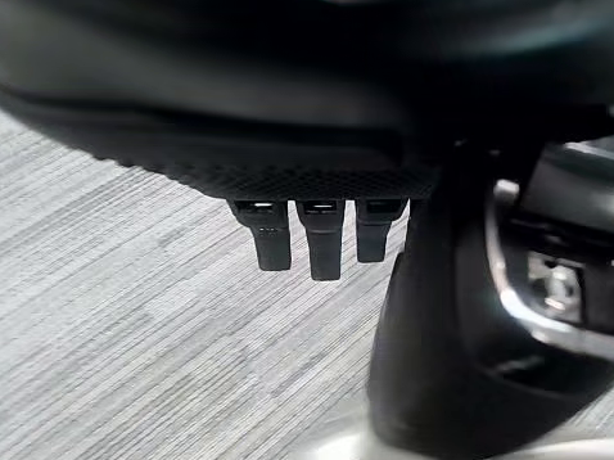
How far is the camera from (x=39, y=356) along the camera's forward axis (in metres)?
0.47

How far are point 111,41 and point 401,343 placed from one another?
72 millimetres

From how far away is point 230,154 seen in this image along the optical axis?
0.07 metres

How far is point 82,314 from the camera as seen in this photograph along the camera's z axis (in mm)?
486

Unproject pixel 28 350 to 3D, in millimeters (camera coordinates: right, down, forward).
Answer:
(-308, 135, 475)

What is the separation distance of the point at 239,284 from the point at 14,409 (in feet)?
0.88

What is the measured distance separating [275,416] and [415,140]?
0.47 m

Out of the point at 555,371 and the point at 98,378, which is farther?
the point at 98,378

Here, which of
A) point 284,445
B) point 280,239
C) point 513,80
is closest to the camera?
point 513,80

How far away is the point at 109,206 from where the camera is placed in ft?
1.67

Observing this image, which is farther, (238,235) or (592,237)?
(238,235)

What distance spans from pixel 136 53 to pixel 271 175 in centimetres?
2.9

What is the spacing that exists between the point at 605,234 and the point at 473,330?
0.96 inches

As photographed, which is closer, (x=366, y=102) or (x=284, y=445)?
(x=366, y=102)

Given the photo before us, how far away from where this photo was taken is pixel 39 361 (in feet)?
1.55

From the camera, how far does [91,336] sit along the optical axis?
482 mm

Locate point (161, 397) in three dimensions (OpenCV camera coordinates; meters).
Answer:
(-0.167, 0.196, 0.473)

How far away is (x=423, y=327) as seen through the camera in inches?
2.82

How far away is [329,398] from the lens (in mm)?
468

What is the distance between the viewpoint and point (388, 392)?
92mm

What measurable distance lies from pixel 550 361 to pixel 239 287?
0.47 m

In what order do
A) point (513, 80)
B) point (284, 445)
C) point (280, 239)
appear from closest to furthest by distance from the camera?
point (513, 80)
point (280, 239)
point (284, 445)

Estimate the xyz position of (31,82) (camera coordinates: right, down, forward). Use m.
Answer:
(-0.039, -0.021, 0.062)
